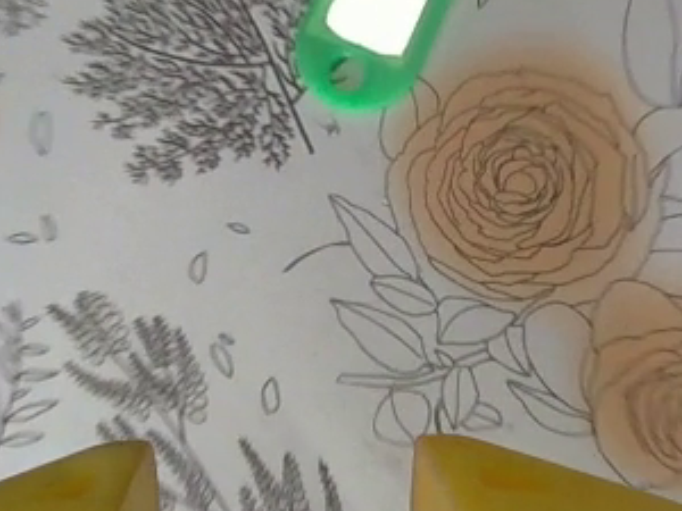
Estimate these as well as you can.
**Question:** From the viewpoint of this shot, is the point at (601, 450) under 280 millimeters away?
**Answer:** yes

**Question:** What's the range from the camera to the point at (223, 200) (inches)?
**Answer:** 6.0 inches, roughly.

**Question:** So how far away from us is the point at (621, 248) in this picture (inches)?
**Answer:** 5.6 inches from the camera.

